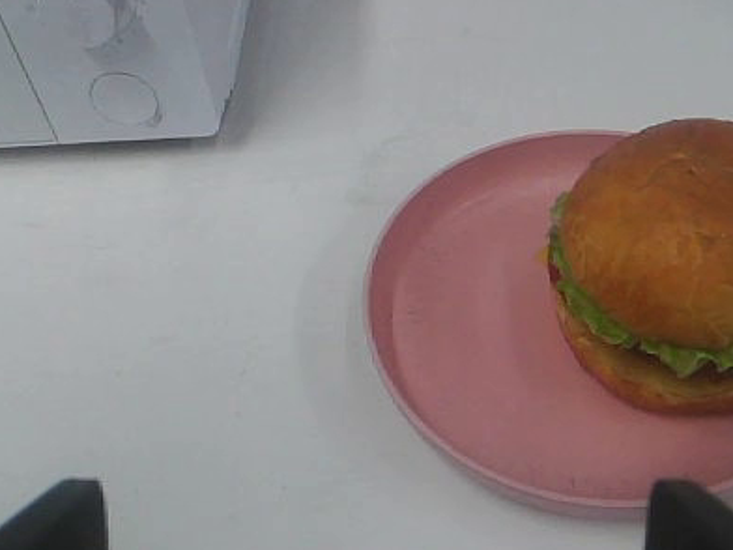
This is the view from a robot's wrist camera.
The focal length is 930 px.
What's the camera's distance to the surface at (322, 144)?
About 538mm from the camera.
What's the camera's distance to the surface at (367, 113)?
About 553mm from the camera.
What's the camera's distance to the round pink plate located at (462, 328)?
About 437mm from the camera.
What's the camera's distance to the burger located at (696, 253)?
About 337mm from the camera.
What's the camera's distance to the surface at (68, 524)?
About 102mm from the camera.
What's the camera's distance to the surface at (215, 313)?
About 463mm from the camera.
